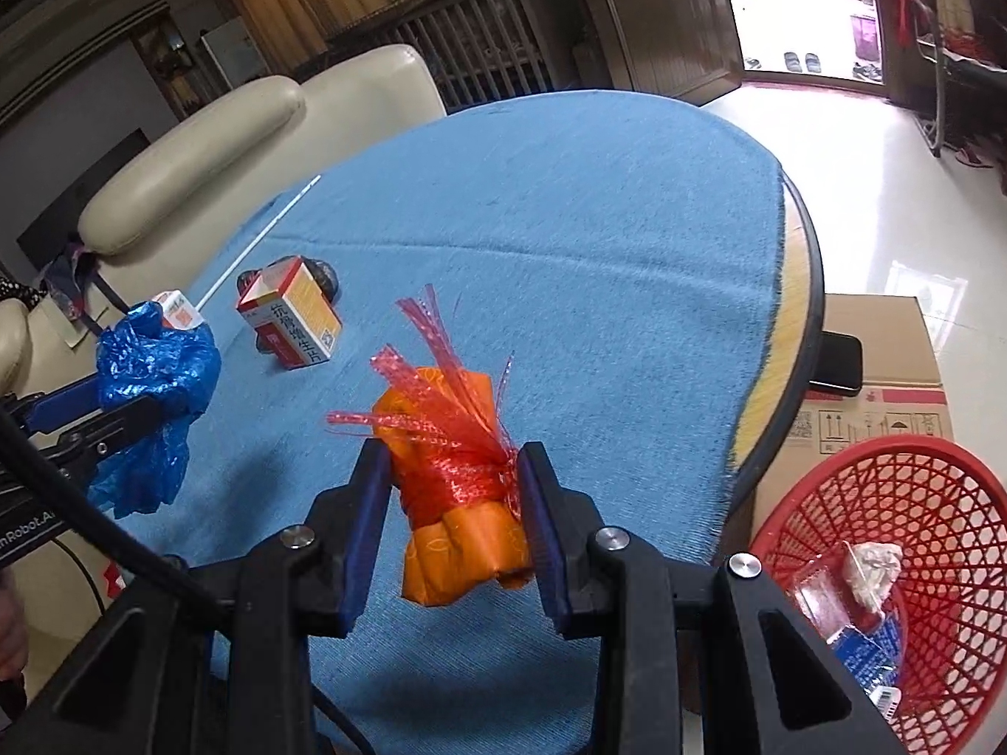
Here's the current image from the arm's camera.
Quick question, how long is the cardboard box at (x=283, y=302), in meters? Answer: 0.093 meters
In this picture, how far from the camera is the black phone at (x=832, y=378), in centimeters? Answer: 33.2 centimeters
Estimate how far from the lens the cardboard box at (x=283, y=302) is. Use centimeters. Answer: 33.8 centimeters
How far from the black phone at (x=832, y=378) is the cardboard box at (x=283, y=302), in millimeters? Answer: 518 millimeters
